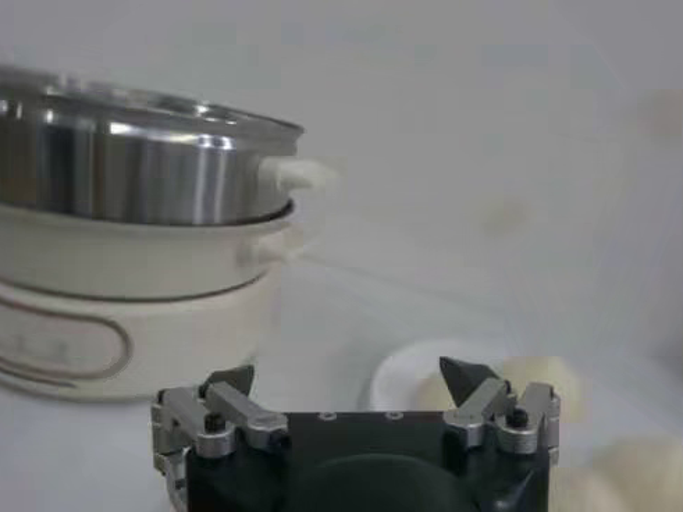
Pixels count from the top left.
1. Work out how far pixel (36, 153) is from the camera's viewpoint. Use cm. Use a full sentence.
The camera's distance to pixel (36, 153) comes out to 25.0 cm.
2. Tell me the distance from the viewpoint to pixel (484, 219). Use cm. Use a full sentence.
The camera is separated from pixel (484, 219) by 65.7 cm.
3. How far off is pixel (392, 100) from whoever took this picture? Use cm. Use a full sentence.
In camera coordinates, pixel (392, 100) has a depth of 65.9 cm.
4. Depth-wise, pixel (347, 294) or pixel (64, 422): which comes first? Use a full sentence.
Weighing pixel (347, 294) against pixel (64, 422) for camera distance, the nearer is pixel (64, 422).
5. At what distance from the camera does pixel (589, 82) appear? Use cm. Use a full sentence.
In camera coordinates, pixel (589, 82) has a depth of 58.8 cm.
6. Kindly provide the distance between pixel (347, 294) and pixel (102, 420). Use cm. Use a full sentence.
The straight-line distance between pixel (347, 294) and pixel (102, 420) is 41.6 cm.
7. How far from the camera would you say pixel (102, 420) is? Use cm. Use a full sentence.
Looking through the camera, pixel (102, 420) is about 30.6 cm away.
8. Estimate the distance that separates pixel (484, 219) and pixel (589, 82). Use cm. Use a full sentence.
A straight line from pixel (484, 219) to pixel (589, 82) would be 21.2 cm long.
